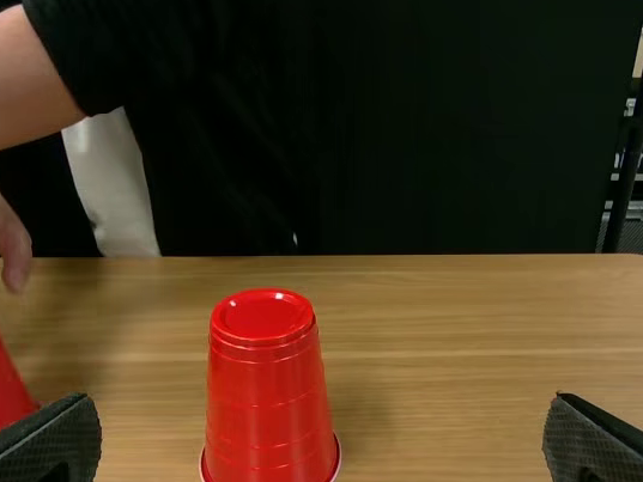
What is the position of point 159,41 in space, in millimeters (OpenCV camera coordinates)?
(-143, -177, 411)

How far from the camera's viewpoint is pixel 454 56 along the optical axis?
767 millimetres

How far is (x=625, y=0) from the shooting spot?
81.6 cm

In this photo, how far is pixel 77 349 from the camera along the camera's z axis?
43.9 centimetres

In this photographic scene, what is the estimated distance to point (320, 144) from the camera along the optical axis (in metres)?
0.733

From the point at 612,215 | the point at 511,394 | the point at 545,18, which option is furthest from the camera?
the point at 612,215

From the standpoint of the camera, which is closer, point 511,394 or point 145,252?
point 511,394

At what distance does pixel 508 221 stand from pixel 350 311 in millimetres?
534

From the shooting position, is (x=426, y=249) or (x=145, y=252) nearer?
(x=145, y=252)

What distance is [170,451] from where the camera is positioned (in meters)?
0.323

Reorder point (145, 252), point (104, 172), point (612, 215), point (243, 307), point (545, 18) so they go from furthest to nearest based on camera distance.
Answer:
point (612, 215)
point (545, 18)
point (145, 252)
point (104, 172)
point (243, 307)

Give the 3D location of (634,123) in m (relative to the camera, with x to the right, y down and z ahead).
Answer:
(0.671, -0.252, 0.995)

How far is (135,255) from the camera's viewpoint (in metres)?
0.666

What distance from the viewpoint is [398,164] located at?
2.627 feet

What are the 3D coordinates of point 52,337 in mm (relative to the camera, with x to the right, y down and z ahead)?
(-269, 97, 457)

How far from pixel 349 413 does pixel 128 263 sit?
0.404 meters

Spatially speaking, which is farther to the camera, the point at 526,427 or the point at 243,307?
the point at 526,427

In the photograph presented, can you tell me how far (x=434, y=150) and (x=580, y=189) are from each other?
33.8 centimetres

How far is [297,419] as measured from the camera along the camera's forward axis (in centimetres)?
27.0

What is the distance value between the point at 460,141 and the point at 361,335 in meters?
0.495

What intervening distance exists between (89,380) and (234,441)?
7.70 inches

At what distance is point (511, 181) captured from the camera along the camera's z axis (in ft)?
2.888

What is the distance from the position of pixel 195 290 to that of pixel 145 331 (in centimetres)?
9.6
